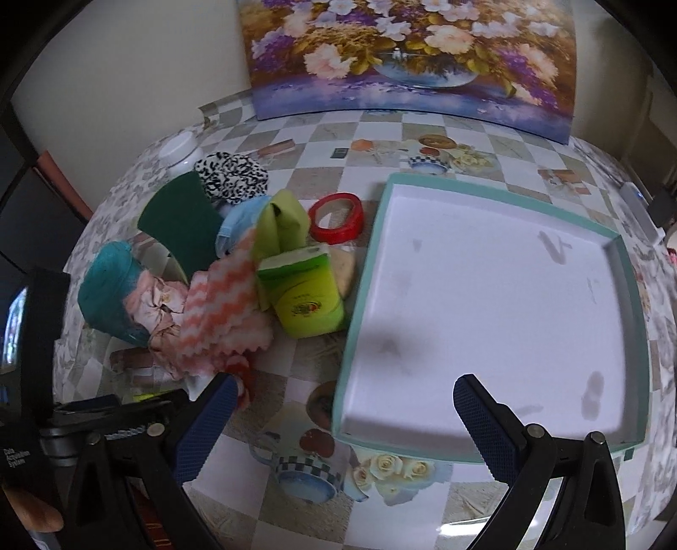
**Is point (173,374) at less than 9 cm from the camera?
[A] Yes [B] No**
B

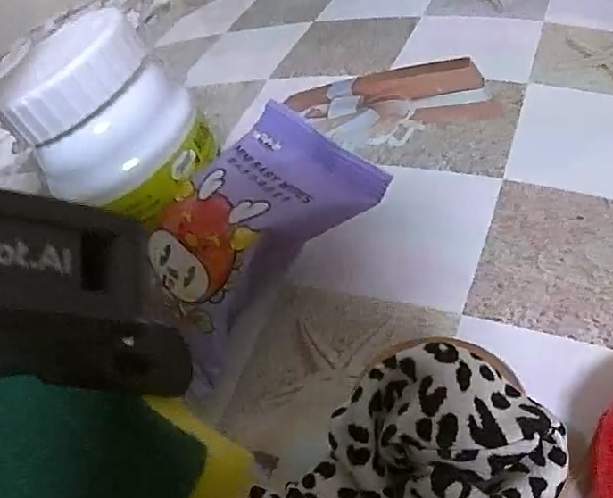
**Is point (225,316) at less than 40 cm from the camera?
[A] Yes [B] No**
A

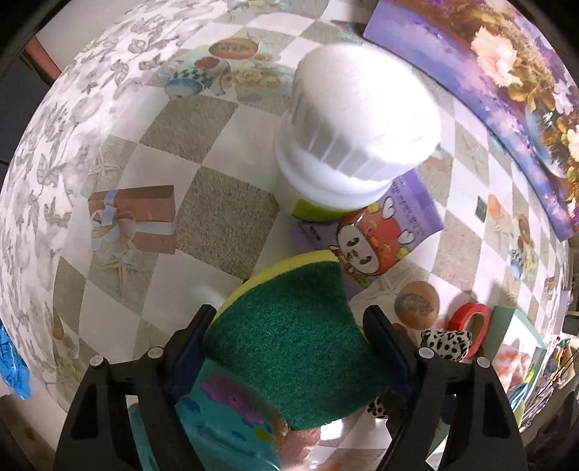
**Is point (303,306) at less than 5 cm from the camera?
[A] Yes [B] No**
B

